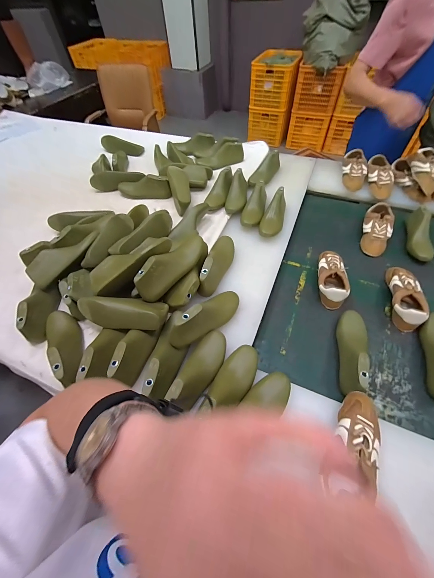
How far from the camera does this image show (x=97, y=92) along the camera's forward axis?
2.110 metres

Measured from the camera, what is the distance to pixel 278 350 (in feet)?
2.157

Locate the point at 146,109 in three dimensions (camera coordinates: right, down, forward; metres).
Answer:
(-0.653, -1.675, 2.191)

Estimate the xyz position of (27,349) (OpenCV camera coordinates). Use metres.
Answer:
(-0.515, 0.163, 0.638)

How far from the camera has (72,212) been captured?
2.945 ft

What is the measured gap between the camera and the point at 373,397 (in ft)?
1.883

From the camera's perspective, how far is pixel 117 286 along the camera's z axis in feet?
1.990

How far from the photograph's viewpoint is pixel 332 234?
0.908 meters

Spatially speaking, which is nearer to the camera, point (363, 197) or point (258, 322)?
point (258, 322)

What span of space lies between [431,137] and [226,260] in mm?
1184

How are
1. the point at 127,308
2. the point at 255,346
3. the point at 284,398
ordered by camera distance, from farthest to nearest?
the point at 255,346 → the point at 127,308 → the point at 284,398

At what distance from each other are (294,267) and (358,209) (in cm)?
44.3

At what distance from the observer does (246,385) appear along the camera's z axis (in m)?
0.530

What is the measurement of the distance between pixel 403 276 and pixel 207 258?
599 millimetres

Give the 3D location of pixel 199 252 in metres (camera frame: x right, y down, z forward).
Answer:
(-0.050, -0.106, 0.679)

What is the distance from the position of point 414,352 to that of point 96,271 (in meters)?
0.880

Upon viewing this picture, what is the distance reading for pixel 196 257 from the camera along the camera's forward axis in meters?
0.675

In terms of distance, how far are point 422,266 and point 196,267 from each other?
0.767 m

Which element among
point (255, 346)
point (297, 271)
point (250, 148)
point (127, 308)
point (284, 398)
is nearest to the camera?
point (284, 398)

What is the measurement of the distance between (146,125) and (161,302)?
6.353ft

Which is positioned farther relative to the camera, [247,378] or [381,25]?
[381,25]

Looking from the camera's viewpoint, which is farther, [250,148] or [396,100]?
[250,148]

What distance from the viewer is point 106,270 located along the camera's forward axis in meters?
0.640
